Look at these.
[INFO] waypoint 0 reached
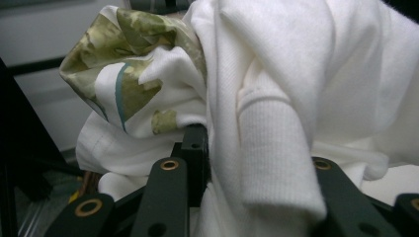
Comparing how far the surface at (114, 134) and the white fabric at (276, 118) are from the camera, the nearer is the white fabric at (276, 118).
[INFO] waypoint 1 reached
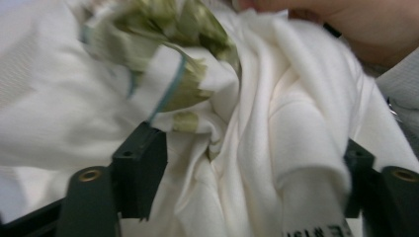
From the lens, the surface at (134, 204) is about 70 millimeters away.
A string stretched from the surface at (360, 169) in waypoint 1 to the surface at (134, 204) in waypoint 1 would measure 75 millimeters.
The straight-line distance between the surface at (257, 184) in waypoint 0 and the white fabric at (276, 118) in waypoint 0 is 21 millimeters.
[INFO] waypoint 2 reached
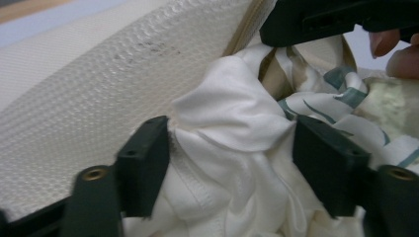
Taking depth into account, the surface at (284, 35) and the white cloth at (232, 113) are 42 millimeters apart.
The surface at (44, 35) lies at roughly 249 millimeters from the camera.
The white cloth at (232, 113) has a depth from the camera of 87 millimeters.
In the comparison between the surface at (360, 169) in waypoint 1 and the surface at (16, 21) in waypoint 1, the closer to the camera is the surface at (360, 169) in waypoint 1.
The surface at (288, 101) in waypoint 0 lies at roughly 70 millimeters from the camera.
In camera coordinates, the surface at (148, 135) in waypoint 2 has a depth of 80 millimeters.
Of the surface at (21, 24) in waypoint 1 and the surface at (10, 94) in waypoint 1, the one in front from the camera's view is the surface at (10, 94) in waypoint 1.
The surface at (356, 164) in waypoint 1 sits 70 millimeters from the camera.
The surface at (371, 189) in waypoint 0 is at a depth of 307 millimeters.
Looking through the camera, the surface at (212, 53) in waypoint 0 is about 87 millimeters away.
